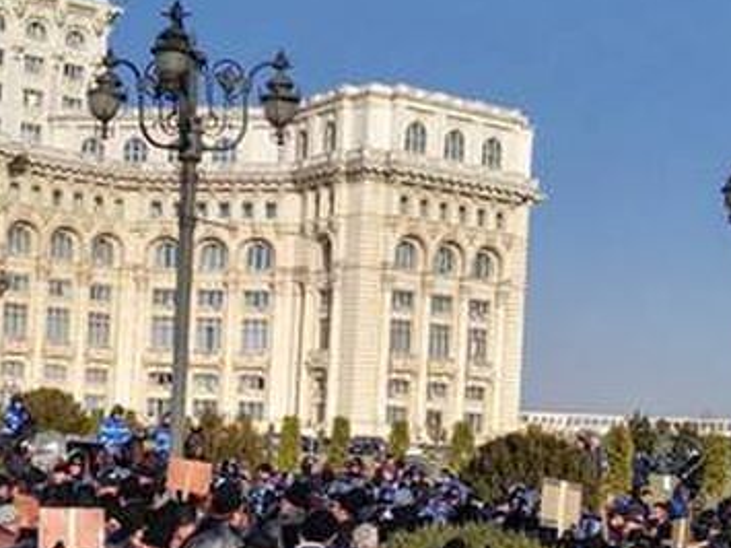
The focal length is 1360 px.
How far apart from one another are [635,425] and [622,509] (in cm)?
2533

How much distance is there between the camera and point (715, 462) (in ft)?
107

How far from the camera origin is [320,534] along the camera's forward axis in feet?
37.2

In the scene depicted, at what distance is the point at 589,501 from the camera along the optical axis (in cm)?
2367

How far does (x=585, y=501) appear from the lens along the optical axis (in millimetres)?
23310

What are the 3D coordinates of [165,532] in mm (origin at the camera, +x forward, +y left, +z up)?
(9575, 1429, -1854)

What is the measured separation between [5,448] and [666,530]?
15.1 m

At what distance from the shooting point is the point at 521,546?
11.6m

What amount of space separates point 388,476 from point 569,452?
3.67 meters

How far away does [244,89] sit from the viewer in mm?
16315

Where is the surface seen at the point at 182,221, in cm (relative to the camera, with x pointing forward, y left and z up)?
(1254, 170, 49)

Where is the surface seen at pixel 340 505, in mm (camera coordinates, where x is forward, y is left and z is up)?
(16648, 302, -2853)

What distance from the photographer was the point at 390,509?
16587mm

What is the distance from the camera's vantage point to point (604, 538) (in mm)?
13414

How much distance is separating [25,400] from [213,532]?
3288 cm

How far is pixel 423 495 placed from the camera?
21104mm
